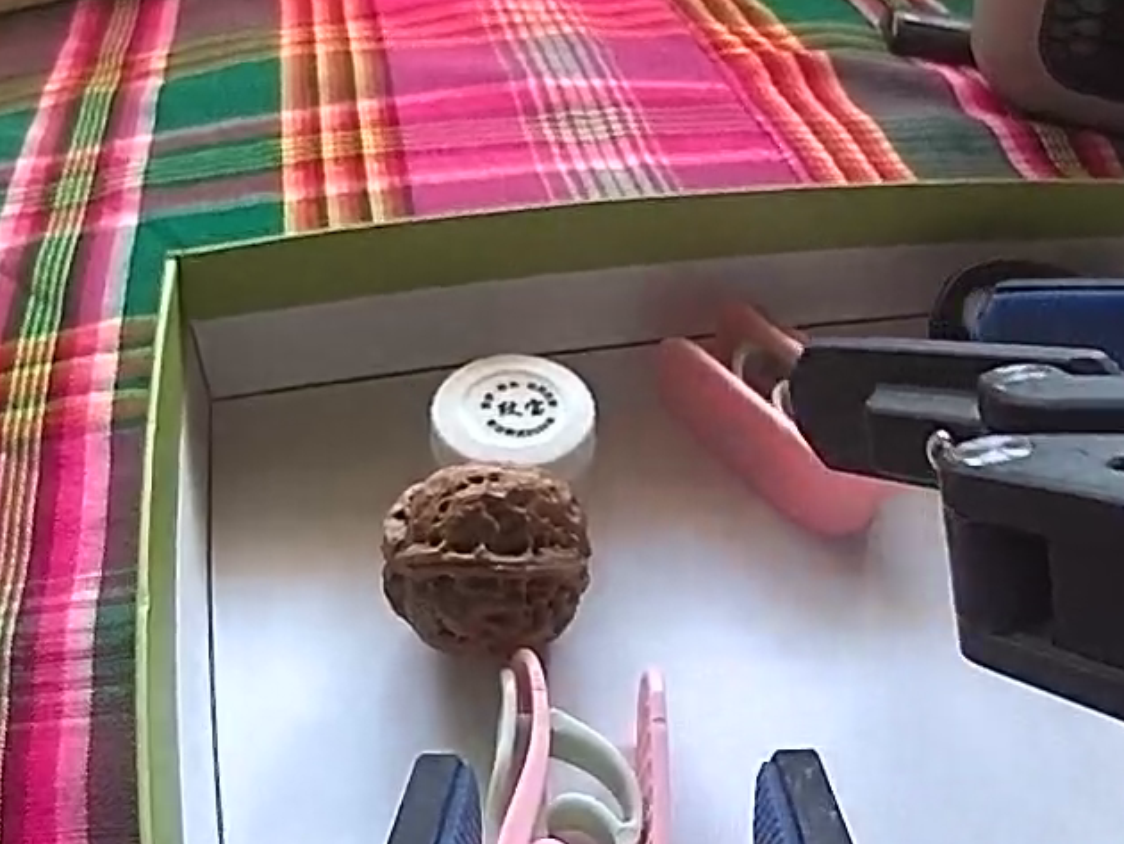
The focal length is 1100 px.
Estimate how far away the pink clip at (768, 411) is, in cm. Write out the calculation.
True span ≈ 4.2 cm
Opposite edges: (700, 343), (873, 516)
Span in pixels = √((873 − 700)² + (516 − 343)²) = 245 px
Distance = focal length × true span / span in pixels = 1100 × 4.2 / 245 = 18.9 cm
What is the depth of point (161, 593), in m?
0.135
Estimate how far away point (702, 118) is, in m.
0.282
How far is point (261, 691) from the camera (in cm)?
16.0
